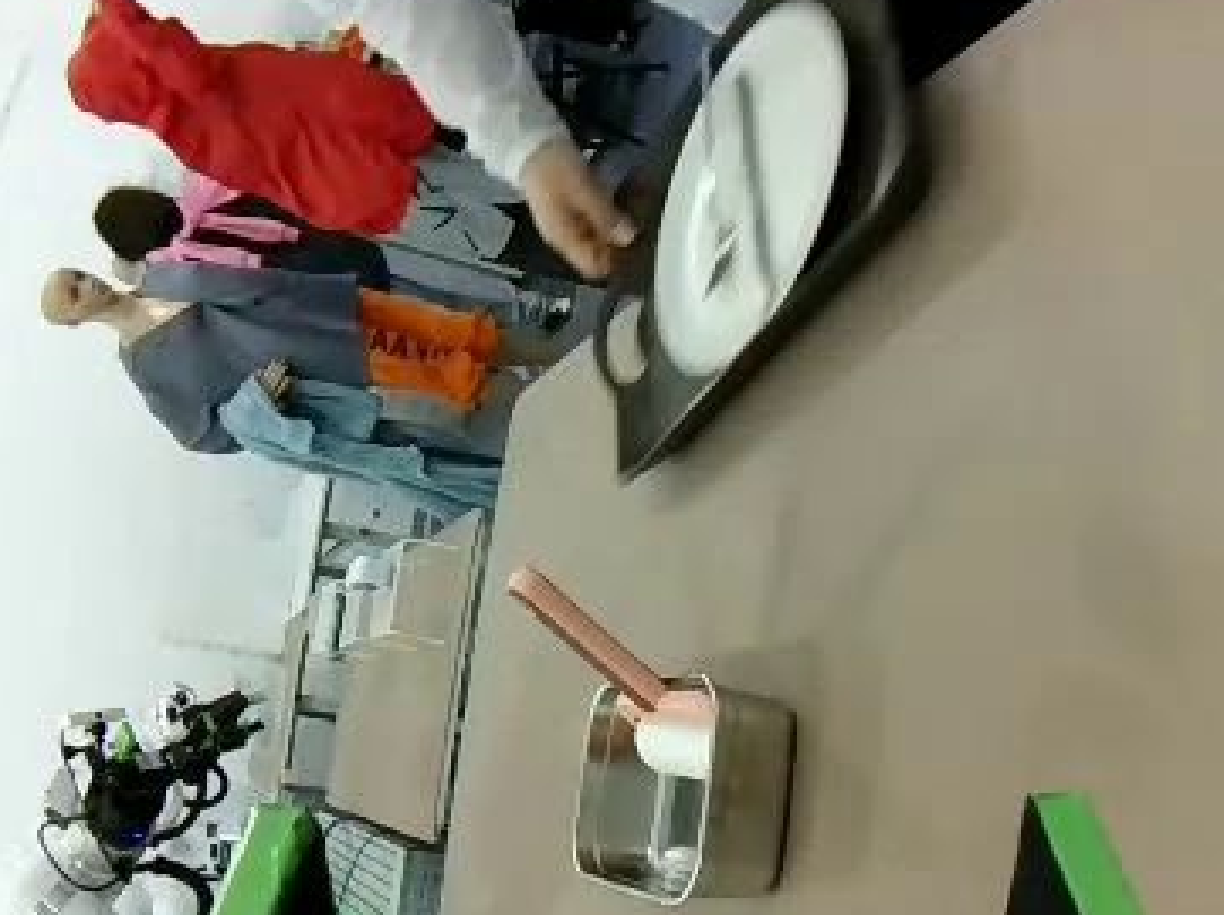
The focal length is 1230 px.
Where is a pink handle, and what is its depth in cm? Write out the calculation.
Pixel: (571, 625)
Edge pixels: (513, 573), (659, 701)
Size in the image = sqrt((659 - 513)^2 + (701 - 573)^2) = 194 px
Actual size: about 10.8 cm
Distance = focal length * actual size / size in the image = 1230 * 10.8 / 194 = 68.5 cm
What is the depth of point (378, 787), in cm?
247.8
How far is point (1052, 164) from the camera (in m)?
0.560
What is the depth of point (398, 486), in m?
3.486
